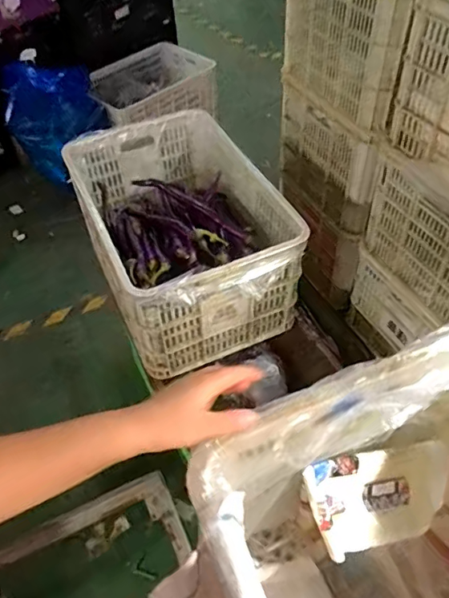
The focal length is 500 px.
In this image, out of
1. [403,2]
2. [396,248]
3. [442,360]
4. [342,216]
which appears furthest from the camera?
[342,216]

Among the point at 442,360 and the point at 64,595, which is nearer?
the point at 442,360

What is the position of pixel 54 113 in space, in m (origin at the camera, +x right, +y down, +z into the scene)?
(-0.728, -0.799, 2.118)

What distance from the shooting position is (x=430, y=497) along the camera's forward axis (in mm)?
654

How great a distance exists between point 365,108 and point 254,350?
0.72 m

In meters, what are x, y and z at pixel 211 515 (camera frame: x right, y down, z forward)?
(-0.012, 0.192, 0.457)

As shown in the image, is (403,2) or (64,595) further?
(64,595)

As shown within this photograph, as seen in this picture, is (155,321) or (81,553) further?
(81,553)

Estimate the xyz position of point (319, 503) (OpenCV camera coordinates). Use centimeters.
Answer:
(11.0, 23.7, 59.9)

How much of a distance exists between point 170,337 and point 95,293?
848 mm

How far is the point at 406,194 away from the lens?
1.11 metres

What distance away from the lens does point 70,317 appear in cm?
186.0

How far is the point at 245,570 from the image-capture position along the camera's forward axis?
44.1 cm

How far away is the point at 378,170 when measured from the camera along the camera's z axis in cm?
117.0

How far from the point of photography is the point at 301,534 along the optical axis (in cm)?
72.4

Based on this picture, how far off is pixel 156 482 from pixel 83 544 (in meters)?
0.27

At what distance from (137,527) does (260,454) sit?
95.4 centimetres

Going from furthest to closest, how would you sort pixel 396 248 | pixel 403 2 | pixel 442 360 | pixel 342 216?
pixel 342 216 → pixel 396 248 → pixel 403 2 → pixel 442 360

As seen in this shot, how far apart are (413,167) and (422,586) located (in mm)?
759

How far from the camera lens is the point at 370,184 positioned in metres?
1.22

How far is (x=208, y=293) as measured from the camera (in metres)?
1.07

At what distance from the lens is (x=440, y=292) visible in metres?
1.16

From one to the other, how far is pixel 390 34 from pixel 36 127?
67.90 inches
